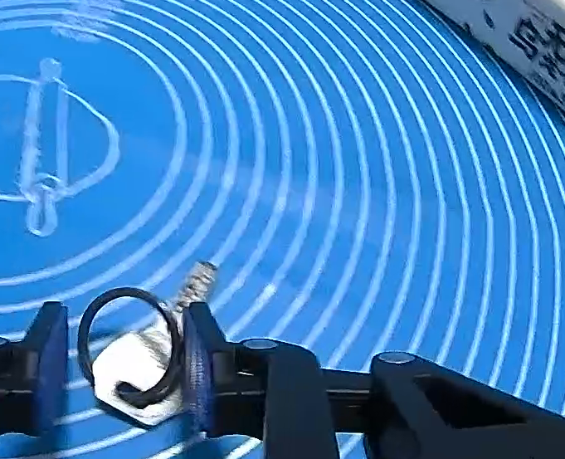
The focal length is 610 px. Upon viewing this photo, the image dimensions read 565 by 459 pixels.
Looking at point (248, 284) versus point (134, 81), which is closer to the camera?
point (248, 284)

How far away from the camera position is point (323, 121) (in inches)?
9.76

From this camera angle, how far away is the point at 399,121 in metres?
0.255

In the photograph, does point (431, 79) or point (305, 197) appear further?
point (431, 79)

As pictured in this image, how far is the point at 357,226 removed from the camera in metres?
0.219

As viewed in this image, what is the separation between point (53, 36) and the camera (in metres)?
0.256

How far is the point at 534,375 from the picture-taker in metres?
0.196

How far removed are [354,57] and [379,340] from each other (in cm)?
13.7

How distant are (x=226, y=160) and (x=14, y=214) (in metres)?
0.079

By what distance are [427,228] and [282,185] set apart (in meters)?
0.056

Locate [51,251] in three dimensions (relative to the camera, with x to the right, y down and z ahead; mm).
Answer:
(-75, 8, 194)

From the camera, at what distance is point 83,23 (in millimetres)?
264

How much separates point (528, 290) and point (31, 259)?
17.5cm

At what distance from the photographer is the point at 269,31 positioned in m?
0.277

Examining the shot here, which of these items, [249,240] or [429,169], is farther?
[429,169]

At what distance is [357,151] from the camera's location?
24.1 cm

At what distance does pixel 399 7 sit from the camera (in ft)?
1.001

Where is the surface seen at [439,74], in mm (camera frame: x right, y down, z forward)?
(75, -69, 277)

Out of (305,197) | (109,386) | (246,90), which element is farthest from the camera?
(246,90)

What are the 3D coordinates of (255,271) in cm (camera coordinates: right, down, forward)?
(-0.9, 1.3, 20.3)

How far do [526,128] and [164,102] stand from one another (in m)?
0.162

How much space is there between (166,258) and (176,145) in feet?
0.164

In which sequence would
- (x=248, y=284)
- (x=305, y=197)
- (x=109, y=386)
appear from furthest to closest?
(x=305, y=197) → (x=248, y=284) → (x=109, y=386)
